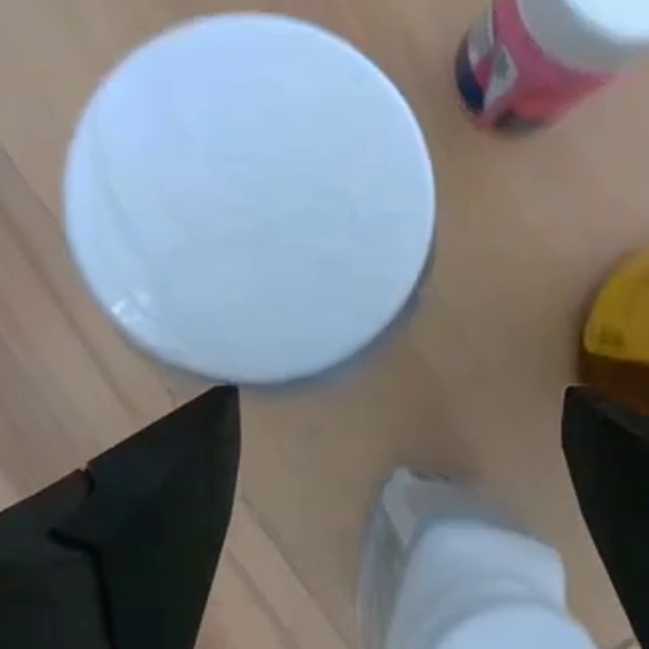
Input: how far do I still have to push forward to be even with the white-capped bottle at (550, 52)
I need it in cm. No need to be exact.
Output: About 6 centimetres
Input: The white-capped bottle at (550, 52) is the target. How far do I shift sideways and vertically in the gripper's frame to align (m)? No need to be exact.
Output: Right 0.04 metres; up 0.06 metres
